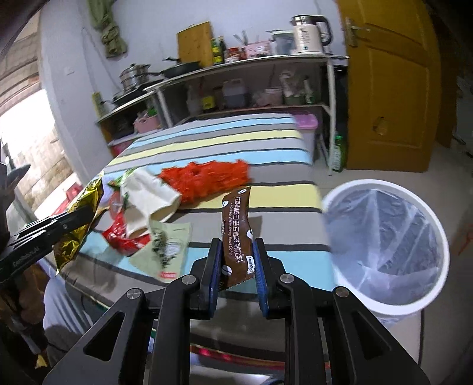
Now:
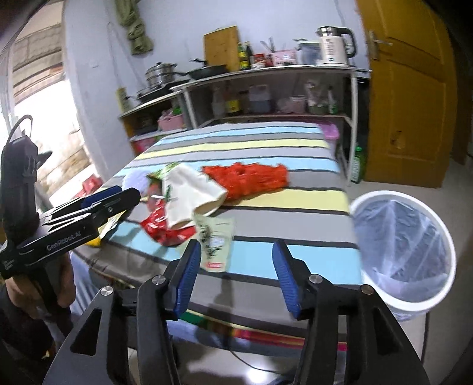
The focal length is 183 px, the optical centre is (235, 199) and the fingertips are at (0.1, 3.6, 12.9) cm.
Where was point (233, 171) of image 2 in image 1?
[188, 172]
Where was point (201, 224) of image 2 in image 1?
[156, 231]
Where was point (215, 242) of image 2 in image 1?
[170, 249]
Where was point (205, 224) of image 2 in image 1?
[160, 231]
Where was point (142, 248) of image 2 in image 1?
[105, 258]
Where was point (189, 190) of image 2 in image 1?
[146, 195]
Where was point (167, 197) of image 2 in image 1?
[125, 204]
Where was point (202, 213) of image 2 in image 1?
[158, 219]
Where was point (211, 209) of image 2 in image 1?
[167, 214]
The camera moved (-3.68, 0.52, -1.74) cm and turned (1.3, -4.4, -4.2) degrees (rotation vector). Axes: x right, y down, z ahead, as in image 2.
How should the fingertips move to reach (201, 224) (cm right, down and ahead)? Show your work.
Match in image 1: (156, 231)
Lens distortion: too large to triangulate
Estimated depth ≈ 21.6 cm
Right of the camera = (x - centre x) * depth / focal length = (201 - 235) * 21.6 / 183 = -4.0 cm
Down from the camera = (y - centre y) * depth / focal length = (224 - 199) * 21.6 / 183 = 3.0 cm
From the fingertips = (right, down, depth) - fingertips = (-4.0, 3.0, 21.6) - (0.1, 3.6, 12.9) = (-4.1, -0.6, 8.7) cm
If I closed now, would that point be between the fingertips? no
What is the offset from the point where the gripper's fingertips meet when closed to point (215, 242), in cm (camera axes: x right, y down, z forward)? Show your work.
Match in image 1: (170, 249)
Lens distortion: too large to triangulate
Estimated depth ≈ 20.7 cm
Right of the camera = (x - centre x) * depth / focal length = (215 - 235) * 20.7 / 183 = -2.3 cm
Down from the camera = (y - centre y) * depth / focal length = (242 - 199) * 20.7 / 183 = 4.9 cm
From the fingertips = (right, down, depth) - fingertips = (-2.3, 4.9, 20.7) - (0.1, 3.6, 12.9) = (-2.4, 1.3, 7.8) cm
If I closed now, would that point be between the fingertips? no
